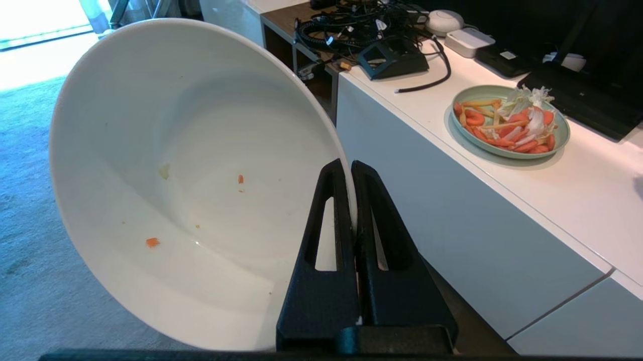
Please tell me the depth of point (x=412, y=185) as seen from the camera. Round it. Roughly 0.66 metres
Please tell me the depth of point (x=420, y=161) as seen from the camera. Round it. Roughly 0.60 metres
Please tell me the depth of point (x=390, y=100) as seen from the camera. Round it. Roughly 0.63 metres
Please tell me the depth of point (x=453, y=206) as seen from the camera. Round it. Roughly 0.58 metres
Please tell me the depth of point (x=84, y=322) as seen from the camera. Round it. Roughly 0.74 metres
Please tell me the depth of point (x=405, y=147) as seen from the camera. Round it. Roughly 0.62 metres
